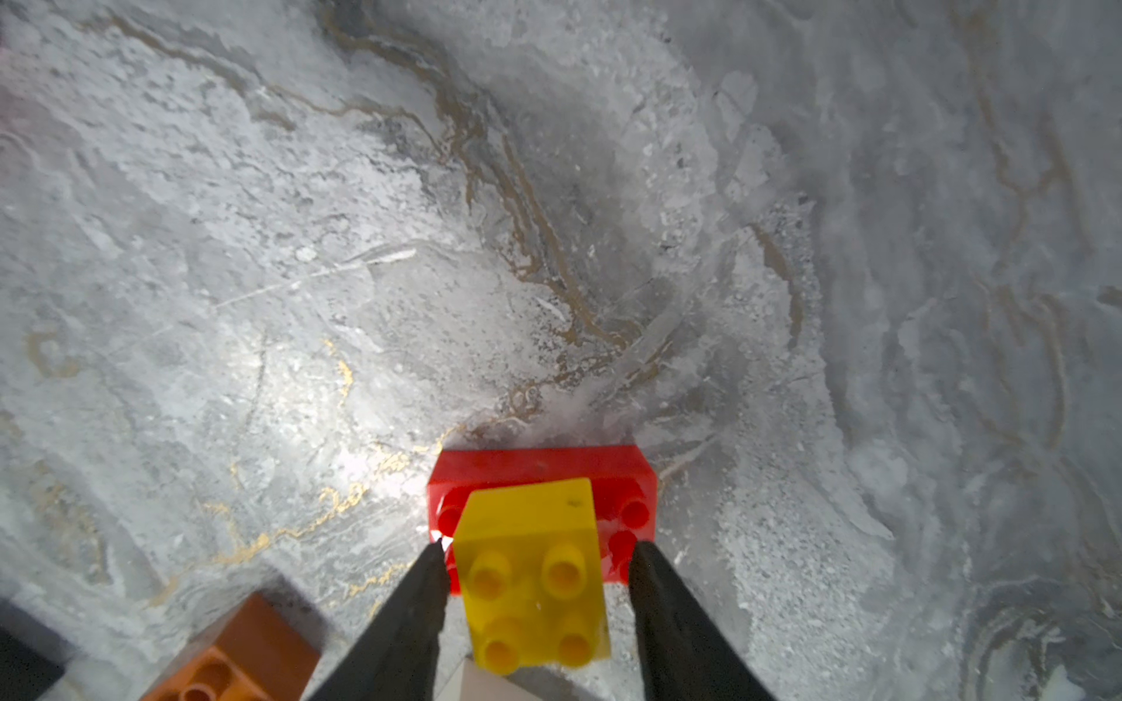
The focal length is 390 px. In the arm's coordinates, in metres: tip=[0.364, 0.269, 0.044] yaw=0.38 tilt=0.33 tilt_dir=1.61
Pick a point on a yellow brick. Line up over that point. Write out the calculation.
Yellow brick: at (527, 544)
Spot straight below the gripper: (546, 566)
Offset right in the image ≈ -0.005 m
Offset up in the image ≈ 0.012 m
Image right, in the arm's axes = (cos(yaw), sin(yaw)) = (cos(0.38), sin(0.38)) = (0.929, 0.371)
Image up, in the arm's axes = (-sin(yaw), cos(yaw)) = (-0.371, 0.929)
Move = offset right · image right + offset up · image up = -0.005 · (0.929, 0.371) + 0.012 · (-0.371, 0.929) = (-0.009, 0.009) m
New position = tip + move = (0.364, 0.269) + (-0.009, 0.009) = (0.355, 0.278) m
Distance to move = √((-0.009)² + 0.009²) = 0.013 m
Lined up already (within 0.02 m)? 0.013 < 0.02, so yes
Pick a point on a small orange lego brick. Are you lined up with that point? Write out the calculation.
Small orange lego brick: at (251, 660)
Spot straight below the gripper: (546, 566)
Offset right in the image ≈ -0.084 m
Offset up in the image ≈ -0.040 m
Image right, in the arm's axes = (cos(yaw), sin(yaw)) = (cos(0.38), sin(0.38)) = (0.929, 0.371)
Image up, in the arm's axes = (-sin(yaw), cos(yaw)) = (-0.371, 0.929)
Move = offset right · image right + offset up · image up = -0.084 · (0.929, 0.371) + (-0.040) · (-0.371, 0.929) = (-0.063, -0.068) m
New position = tip + move = (0.364, 0.269) + (-0.063, -0.068) = (0.301, 0.201) m
Distance to move = √((-0.063)² + (-0.068)²) = 0.093 m
Lined up (within 0.02 m)? 0.093 ≥ 0.02, so no
